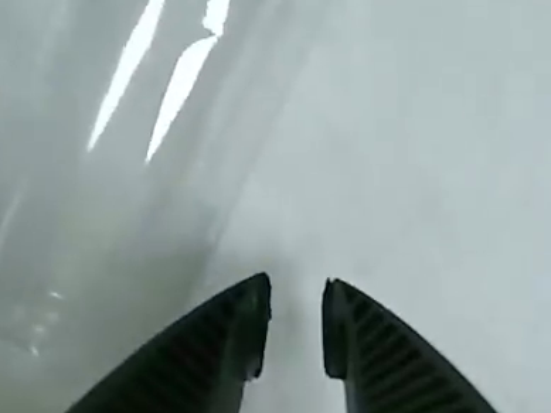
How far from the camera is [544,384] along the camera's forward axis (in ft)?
0.48

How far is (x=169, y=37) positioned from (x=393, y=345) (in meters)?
0.08

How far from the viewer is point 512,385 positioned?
0.15 meters

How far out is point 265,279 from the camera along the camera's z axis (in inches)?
5.38

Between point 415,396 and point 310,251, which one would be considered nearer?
point 415,396

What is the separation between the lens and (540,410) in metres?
0.15

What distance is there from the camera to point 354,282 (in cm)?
14.3

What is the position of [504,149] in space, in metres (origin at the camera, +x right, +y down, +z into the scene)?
(0.052, -0.013, 0.143)

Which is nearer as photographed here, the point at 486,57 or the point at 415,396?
the point at 415,396

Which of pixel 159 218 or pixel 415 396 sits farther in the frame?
pixel 159 218

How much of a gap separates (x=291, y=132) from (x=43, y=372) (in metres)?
0.07

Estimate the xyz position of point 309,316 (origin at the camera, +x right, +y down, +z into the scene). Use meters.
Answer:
(0.008, 0.025, 0.143)

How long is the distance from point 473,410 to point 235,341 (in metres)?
0.04

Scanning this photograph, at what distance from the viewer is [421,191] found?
0.468 feet

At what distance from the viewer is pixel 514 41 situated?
0.14 metres

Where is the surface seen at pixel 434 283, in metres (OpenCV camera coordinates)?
(0.036, 0.018, 0.144)

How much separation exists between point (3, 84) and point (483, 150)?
0.10m

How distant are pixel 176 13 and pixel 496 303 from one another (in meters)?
0.10

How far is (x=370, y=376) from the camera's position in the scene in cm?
10.6

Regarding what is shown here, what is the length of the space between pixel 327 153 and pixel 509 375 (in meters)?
0.07

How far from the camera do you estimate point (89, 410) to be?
9.6 cm
